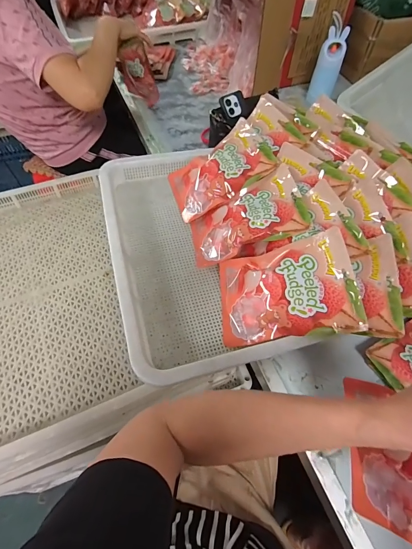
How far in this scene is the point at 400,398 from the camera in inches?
9.67

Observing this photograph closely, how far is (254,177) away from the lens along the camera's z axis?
22.72 inches

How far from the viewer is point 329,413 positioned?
0.25 m

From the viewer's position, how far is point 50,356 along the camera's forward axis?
20.18 inches

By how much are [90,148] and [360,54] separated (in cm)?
100.9

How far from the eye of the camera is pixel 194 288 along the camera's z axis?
21.18 inches

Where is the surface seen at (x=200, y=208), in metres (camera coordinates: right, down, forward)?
(-0.012, -0.138, 0.614)

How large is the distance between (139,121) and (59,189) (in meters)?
0.42

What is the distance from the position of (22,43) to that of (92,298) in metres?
0.60

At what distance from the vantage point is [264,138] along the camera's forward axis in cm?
60.6

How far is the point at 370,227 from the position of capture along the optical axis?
1.588 feet

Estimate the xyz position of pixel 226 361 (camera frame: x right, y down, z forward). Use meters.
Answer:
(0.031, 0.129, 0.434)

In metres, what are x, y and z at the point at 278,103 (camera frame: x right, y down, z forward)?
(0.155, -0.368, 0.628)

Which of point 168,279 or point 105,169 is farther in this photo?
point 105,169

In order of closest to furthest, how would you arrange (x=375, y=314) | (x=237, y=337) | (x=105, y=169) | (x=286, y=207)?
(x=375, y=314) → (x=237, y=337) → (x=286, y=207) → (x=105, y=169)

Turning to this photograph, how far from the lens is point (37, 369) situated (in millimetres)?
500

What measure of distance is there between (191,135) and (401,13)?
2.648 ft

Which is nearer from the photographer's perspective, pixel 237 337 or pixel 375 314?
pixel 375 314

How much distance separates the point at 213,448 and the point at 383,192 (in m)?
0.48

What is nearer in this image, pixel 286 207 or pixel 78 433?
pixel 78 433

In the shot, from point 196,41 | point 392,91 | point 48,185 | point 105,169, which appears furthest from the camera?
point 196,41

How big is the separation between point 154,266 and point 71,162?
703 mm

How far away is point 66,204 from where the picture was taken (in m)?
0.70
